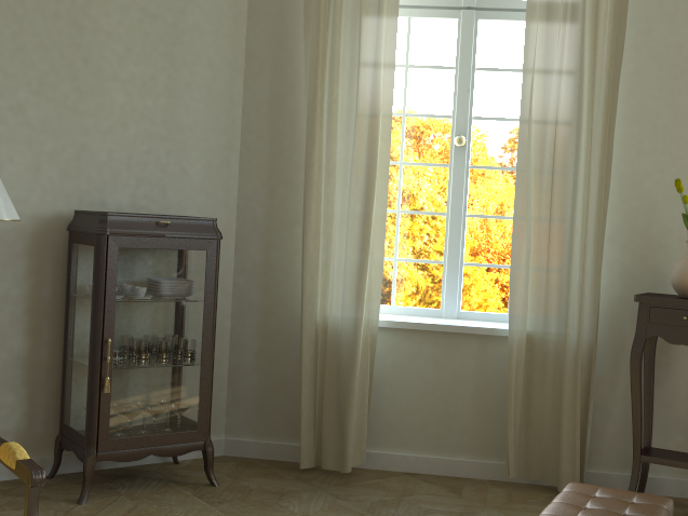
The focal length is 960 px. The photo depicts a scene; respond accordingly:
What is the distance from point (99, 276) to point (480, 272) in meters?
2.22

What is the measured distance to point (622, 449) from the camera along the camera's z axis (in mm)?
5221

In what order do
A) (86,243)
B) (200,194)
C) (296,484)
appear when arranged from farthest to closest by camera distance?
(200,194) > (296,484) > (86,243)

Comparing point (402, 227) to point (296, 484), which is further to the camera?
point (402, 227)

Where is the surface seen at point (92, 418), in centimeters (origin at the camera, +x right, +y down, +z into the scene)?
(-119, 76, 466)

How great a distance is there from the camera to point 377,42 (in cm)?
517

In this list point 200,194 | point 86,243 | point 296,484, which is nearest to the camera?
point 86,243

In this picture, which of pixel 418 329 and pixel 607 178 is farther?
pixel 418 329

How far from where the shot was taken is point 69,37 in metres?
5.01

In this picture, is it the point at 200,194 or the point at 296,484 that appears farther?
the point at 200,194

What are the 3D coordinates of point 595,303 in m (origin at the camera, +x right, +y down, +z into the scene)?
(1.36, 0.25, 5.11)

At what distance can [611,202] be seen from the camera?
5.19 meters

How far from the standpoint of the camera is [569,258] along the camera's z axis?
505 centimetres

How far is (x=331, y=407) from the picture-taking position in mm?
5353

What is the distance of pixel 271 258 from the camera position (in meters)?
5.57

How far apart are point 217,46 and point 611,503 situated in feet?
11.5

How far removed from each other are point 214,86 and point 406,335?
1.78 metres

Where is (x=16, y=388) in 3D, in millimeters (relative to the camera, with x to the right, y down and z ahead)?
(-1652, 659, 4985)

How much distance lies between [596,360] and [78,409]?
2.74 meters

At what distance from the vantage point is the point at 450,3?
5.63 meters

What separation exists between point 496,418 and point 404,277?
39.6 inches

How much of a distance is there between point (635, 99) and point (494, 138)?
864 mm

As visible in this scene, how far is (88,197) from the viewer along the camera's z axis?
5.12 m
